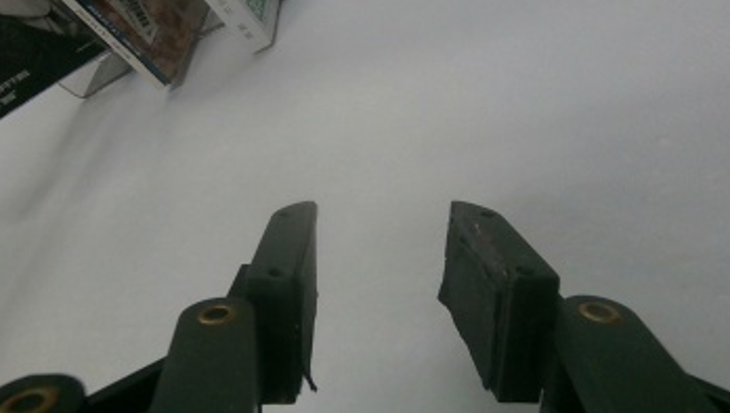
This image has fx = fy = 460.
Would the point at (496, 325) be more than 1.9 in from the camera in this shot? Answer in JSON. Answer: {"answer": true}
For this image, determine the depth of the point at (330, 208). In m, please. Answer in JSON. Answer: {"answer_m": 0.179}
